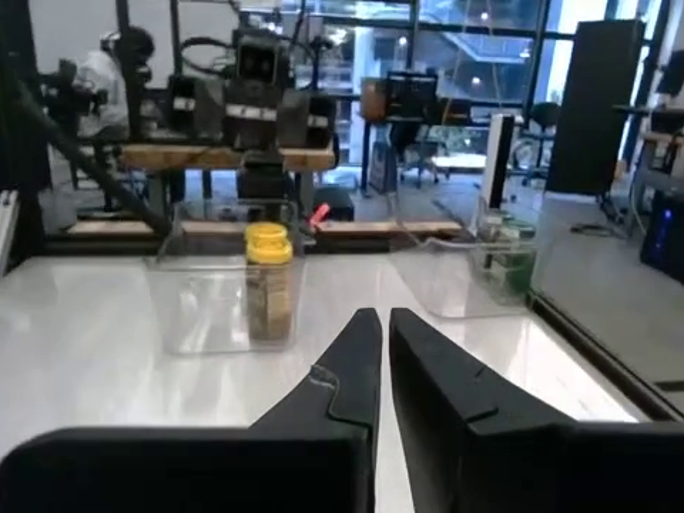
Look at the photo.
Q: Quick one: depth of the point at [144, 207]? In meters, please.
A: ~0.730 meters.
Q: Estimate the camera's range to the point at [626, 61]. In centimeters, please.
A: ~313.2 centimeters.
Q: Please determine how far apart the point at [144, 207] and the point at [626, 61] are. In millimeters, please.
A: ~3533 millimeters.
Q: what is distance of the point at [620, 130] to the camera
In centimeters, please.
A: ~321.7 centimeters.
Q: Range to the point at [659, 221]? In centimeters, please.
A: ~295.3 centimeters.
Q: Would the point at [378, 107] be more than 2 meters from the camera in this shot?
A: Yes.
